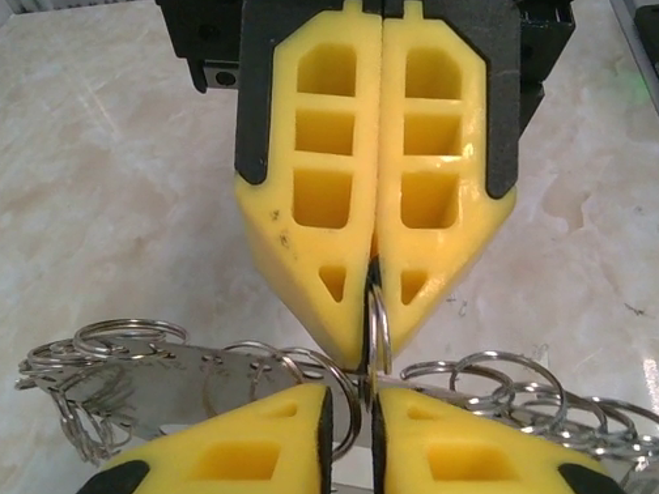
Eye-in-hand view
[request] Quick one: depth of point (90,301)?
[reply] 34.2 cm
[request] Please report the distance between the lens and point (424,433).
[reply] 7.3 cm
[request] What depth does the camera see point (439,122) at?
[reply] 9.3 cm
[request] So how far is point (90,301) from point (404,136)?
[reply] 30.4 cm
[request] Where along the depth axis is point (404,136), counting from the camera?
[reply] 9.5 cm
